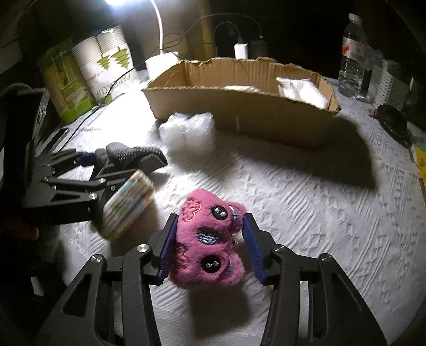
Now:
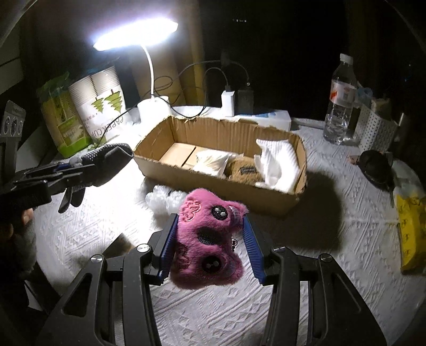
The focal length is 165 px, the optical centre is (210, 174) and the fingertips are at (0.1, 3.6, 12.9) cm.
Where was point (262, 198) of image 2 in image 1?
[293, 124]
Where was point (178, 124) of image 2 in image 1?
[191, 68]
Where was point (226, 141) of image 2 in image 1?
[245, 81]
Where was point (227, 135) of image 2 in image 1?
[245, 75]
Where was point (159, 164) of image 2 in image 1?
[175, 91]
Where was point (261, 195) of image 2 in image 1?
[295, 114]
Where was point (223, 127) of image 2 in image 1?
[241, 67]
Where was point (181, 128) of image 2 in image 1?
[194, 72]
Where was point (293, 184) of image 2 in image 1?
[325, 105]
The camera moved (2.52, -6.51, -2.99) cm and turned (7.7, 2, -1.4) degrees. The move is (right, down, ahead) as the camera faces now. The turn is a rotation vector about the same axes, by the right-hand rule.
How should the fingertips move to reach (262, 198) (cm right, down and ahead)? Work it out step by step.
Same point in image 1: (293, 124)
Lens distortion: too large to triangulate
Depth by eye ≈ 19.6 cm
Right of the camera ≈ 6.5 cm
Down from the camera ≈ 2.9 cm
Offset = (right, down, depth) - fingertips = (6.5, 2.9, 19.6) - (0.1, 3.6, 12.9) = (6.4, -0.7, 6.7) cm
Would closing now pinch that exact spot? no
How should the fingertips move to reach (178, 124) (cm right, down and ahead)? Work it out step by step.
Same point in image 1: (191, 68)
Lens distortion: too large to triangulate
Depth by eye ≈ 32.2 cm
Right of the camera ≈ -6.6 cm
Down from the camera ≈ -10.3 cm
Offset = (right, down, depth) - fingertips = (-6.6, -10.3, 32.2) - (0.1, 3.6, 12.9) = (-6.7, -13.9, 19.3) cm
Would closing now pinch that exact spot? no
